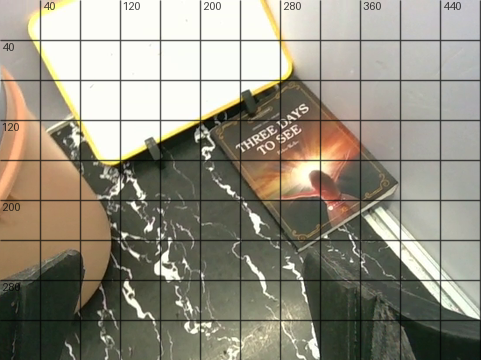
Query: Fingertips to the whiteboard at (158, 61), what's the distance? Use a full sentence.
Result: Measured at the fingertips, my distance to the whiteboard at (158, 61) is 423 millimeters.
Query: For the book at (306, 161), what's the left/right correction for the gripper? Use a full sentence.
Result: The TCP must translate sideways to align with the book at (306, 161), by 132 millimeters right.
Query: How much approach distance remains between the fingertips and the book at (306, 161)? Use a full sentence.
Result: Ignoring sideways offset, the book at (306, 161) is ahead of the fingertips along the gripper's pointing direction by 278 millimeters.
